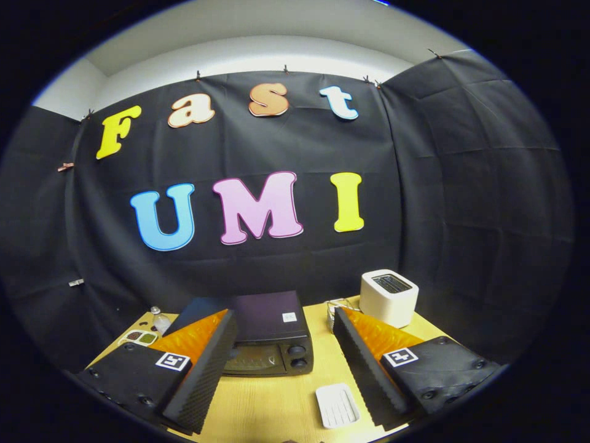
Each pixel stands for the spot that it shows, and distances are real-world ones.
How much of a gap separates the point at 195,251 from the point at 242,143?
1.926 feet

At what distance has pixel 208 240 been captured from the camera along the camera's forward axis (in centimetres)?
79.2

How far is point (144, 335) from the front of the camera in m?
0.47

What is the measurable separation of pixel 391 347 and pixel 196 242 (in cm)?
84.8

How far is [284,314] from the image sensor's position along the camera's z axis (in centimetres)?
40.5

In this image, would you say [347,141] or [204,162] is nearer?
[204,162]

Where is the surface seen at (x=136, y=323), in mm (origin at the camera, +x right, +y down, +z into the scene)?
(-688, 511, 559)

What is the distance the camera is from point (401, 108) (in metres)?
0.86

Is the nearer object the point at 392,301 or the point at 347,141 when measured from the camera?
the point at 392,301

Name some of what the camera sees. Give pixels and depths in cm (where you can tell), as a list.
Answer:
- tabletop (276, 406)
- closed toaster oven (270, 335): 32.6 cm

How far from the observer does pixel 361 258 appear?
92.2 centimetres

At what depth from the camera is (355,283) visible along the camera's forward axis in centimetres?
91.4

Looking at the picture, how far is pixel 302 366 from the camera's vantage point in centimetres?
32.1

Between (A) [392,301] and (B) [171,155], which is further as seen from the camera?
(B) [171,155]

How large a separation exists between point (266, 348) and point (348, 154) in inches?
37.33

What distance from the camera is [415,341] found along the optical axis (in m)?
0.07

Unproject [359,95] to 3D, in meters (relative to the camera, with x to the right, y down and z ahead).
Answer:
(0.402, -0.872, 0.941)

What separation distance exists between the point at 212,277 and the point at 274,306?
46.8 cm
